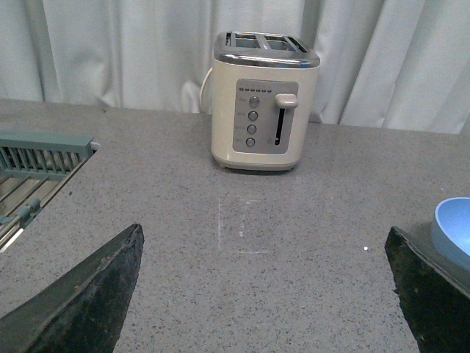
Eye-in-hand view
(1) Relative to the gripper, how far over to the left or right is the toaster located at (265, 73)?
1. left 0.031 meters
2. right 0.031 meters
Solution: 2
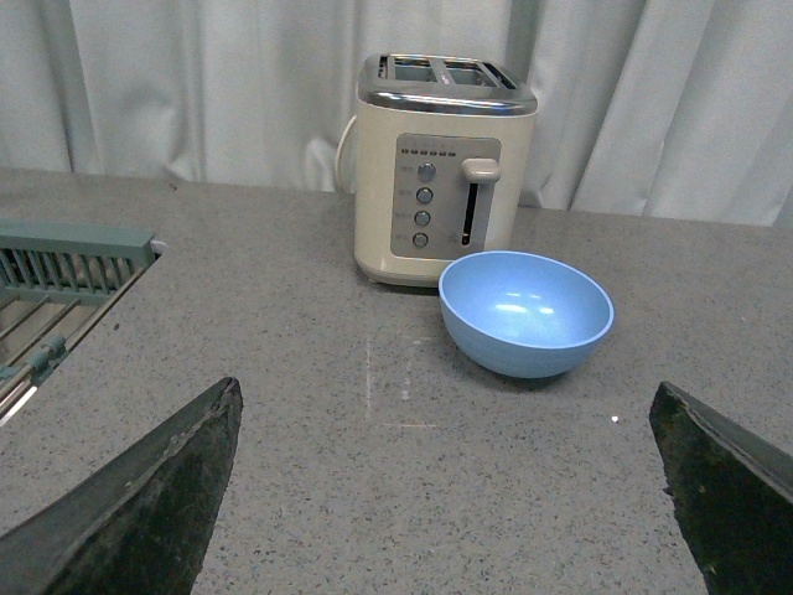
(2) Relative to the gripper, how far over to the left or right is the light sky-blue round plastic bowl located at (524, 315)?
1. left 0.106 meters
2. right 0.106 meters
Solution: 2
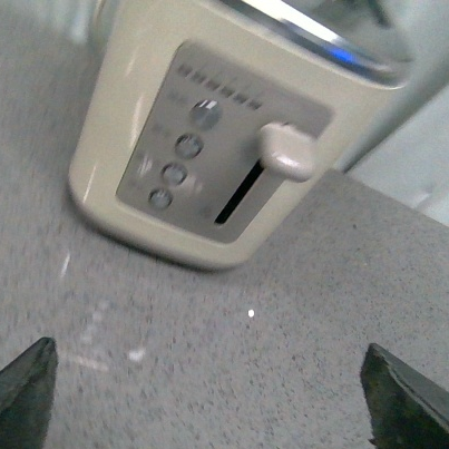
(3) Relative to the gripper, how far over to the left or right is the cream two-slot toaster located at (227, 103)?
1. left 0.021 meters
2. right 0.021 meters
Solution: 2
